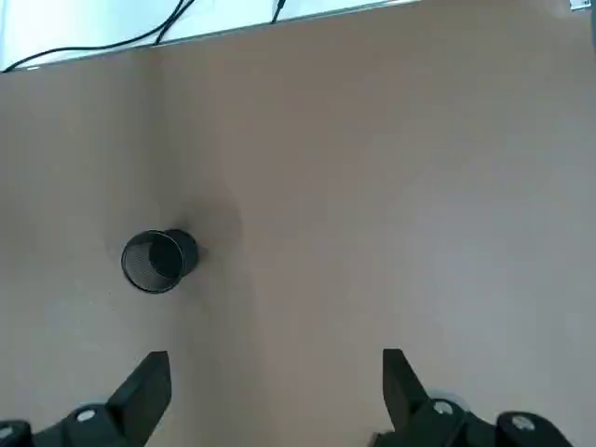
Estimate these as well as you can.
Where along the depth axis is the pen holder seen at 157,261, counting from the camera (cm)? 59.3 cm
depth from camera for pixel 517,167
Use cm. 60.6 cm
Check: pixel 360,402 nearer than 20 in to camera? No
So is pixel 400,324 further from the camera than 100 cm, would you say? No
